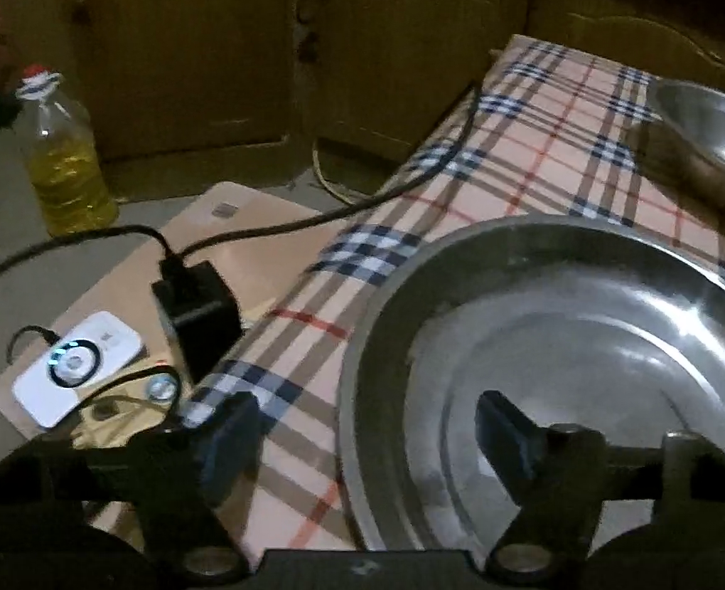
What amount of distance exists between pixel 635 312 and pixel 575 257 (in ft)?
0.12

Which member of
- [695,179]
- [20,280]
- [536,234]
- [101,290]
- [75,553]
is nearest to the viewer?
[75,553]

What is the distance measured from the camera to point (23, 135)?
77.0 cm

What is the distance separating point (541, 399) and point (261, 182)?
92.0cm

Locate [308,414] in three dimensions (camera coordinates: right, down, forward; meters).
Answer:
(-0.019, 0.041, 0.180)

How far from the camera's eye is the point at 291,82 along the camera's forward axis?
90.0 centimetres

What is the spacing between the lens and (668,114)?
0.947 ft

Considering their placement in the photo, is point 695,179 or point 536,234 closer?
point 536,234

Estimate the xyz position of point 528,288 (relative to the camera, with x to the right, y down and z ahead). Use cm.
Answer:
(7.2, -0.3, 22.3)

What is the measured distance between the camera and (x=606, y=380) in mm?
201

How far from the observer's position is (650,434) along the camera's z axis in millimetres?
181

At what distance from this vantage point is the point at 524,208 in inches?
10.96

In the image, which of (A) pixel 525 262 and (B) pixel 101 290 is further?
(B) pixel 101 290

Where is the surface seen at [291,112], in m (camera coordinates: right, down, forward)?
(-0.133, -0.338, 0.945)

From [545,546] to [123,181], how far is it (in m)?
1.04

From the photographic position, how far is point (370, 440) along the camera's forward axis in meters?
0.16

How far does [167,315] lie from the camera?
0.848 feet

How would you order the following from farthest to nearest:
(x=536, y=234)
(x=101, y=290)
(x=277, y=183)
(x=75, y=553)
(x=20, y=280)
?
1. (x=277, y=183)
2. (x=20, y=280)
3. (x=101, y=290)
4. (x=536, y=234)
5. (x=75, y=553)

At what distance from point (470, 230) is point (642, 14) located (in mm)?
579

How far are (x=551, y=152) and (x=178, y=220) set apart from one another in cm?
33.0

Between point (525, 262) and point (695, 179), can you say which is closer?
point (525, 262)

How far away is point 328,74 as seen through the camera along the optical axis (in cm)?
88.8

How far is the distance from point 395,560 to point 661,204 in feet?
1.03
